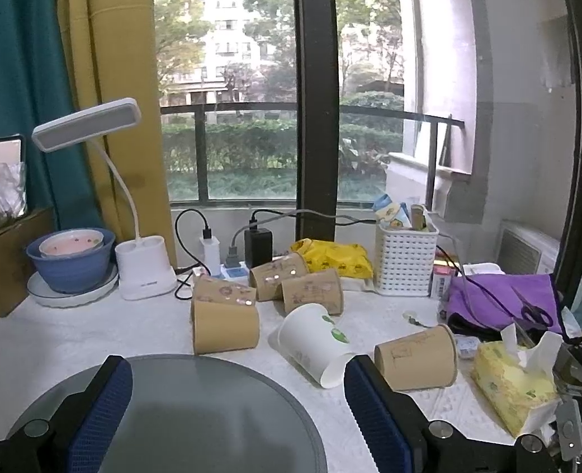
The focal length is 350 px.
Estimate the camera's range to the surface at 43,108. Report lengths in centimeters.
45.7 cm.
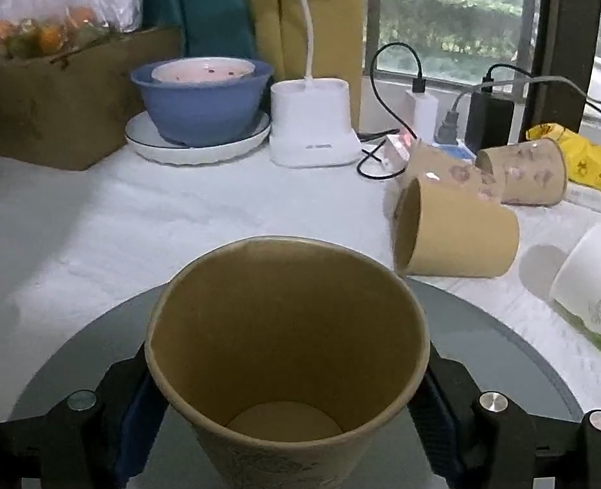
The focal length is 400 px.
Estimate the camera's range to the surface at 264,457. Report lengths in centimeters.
7.5 cm.
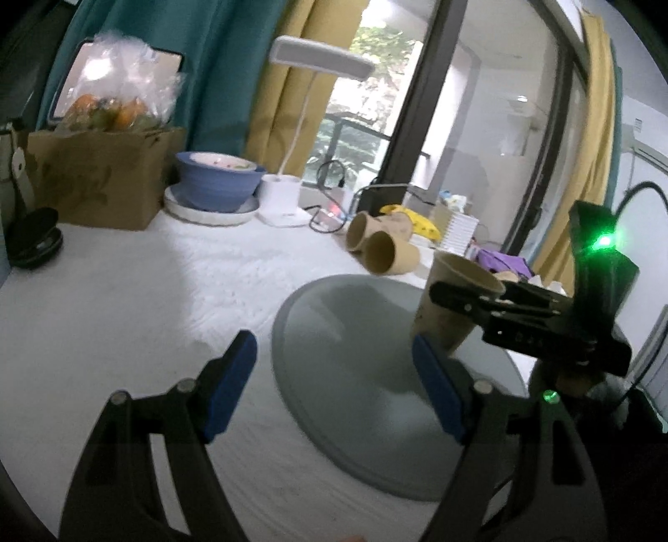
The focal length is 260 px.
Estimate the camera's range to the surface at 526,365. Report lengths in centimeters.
28.1 cm.
